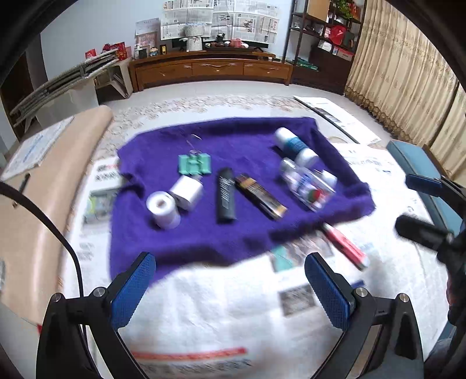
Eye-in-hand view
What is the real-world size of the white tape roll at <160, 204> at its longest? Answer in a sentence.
In real life, the white tape roll at <160, 204> is about 46 millimetres long.
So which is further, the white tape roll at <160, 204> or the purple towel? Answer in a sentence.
Of the white tape roll at <160, 204> and the purple towel, the one with the larger depth is the purple towel.
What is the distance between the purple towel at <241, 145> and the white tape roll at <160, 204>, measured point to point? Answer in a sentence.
A straight line from the purple towel at <241, 145> to the white tape roll at <160, 204> would be 175 millimetres long.
